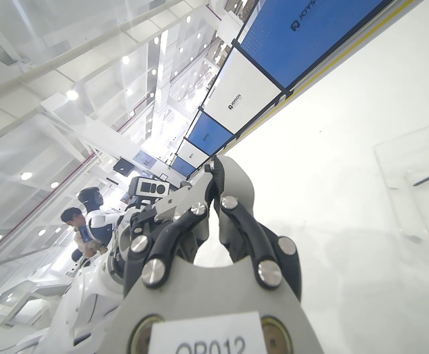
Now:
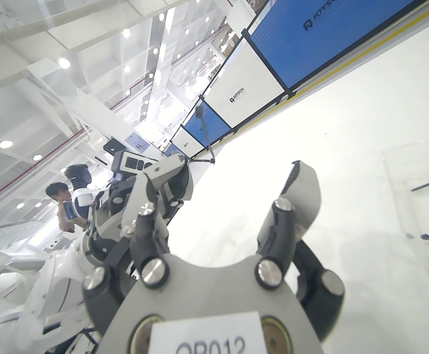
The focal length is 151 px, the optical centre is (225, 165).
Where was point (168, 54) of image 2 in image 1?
[166, 72]
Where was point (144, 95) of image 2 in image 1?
[147, 114]
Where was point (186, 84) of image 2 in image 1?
[186, 98]
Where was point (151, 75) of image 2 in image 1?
[152, 94]
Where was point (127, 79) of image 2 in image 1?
[130, 101]
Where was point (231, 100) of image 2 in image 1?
[230, 107]
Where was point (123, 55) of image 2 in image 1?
[125, 80]
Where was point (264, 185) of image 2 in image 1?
[263, 191]
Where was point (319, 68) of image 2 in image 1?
[313, 65]
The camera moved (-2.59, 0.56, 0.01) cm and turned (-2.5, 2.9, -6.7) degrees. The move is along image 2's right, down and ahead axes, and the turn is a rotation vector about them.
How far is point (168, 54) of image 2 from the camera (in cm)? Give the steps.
In image 1: (166, 72)
Lens distortion: small
Corrected for the turn = (166, 72) rotated by (2.5, -2.9, 6.7) degrees = (167, 54)
Parallax in x = 167 - 168 = -1 px, too small to triangulate
Depth by eye ≈ 442.7 cm
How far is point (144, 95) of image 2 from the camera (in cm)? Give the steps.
In image 1: (147, 114)
Lens distortion: small
Corrected for the turn = (147, 114) rotated by (2.5, -2.9, 6.7) degrees = (143, 95)
Parallax in x = 143 - 144 = -1 px, too small to triangulate
Depth by eye ≈ 478.3 cm
